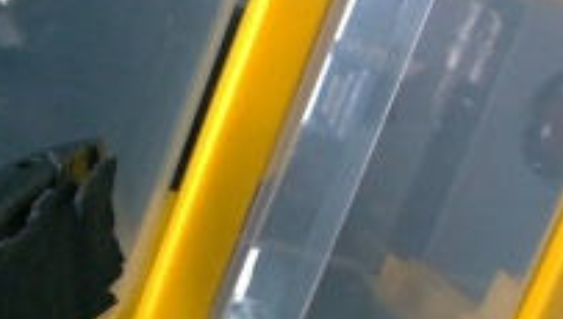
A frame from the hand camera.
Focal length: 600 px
Q1. Give the depth of point (547, 117) relative to the camera. Reply in plain English.
A1. That's 0.137 metres.

Q2. Estimate the distance from the camera to point (303, 106). Reply in plain English.
A2. About 0.111 metres.

Q3. For this image, determine the depth of point (126, 148). Reply in plain English.
A3. Close to 0.114 metres.

Q4. Let me know the depth of point (334, 264). Reply in plain English.
A4. It's roughly 0.128 metres from the lens.

Q5. What's the camera depth reading for point (140, 292)? Reply in plain English.
A5. It's roughly 0.120 metres from the lens.

Q6. Say how far point (334, 264) is from point (126, 148). Reply in plain English.
A6. Roughly 0.048 metres.

